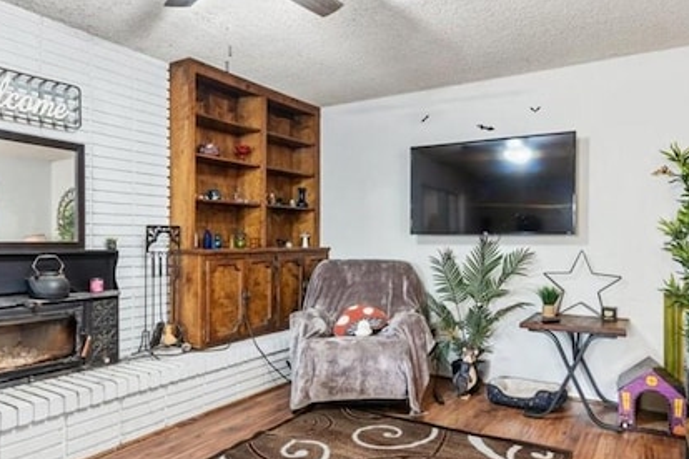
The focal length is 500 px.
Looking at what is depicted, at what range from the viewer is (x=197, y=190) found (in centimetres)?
396

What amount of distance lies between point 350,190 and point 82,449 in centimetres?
298

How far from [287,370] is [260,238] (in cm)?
113

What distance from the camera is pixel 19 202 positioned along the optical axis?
2.94 metres

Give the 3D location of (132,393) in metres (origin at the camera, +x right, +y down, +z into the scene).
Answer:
(-1.25, 0.97, 2.97)

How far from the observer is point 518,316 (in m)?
3.93

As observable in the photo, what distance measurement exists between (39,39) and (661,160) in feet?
13.3

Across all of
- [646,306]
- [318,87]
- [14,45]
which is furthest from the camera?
[318,87]

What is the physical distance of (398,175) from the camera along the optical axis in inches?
178

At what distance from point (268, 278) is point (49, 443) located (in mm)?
2003

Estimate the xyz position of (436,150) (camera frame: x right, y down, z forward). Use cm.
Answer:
(75, -64, 410)

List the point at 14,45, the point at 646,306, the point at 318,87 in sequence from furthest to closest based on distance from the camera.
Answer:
the point at 318,87 → the point at 646,306 → the point at 14,45

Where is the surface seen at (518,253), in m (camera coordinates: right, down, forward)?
(1.36, 0.19, 3.91)

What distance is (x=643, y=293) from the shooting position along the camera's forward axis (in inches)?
137

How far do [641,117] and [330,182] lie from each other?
2.65m

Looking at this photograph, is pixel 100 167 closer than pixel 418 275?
Yes

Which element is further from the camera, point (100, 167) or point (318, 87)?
point (318, 87)

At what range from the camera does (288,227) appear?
496 centimetres

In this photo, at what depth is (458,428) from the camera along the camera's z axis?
3.11 metres

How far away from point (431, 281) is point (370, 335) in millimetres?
944

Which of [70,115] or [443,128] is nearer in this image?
[70,115]

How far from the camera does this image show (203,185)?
411 cm

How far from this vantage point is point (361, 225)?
15.5 feet
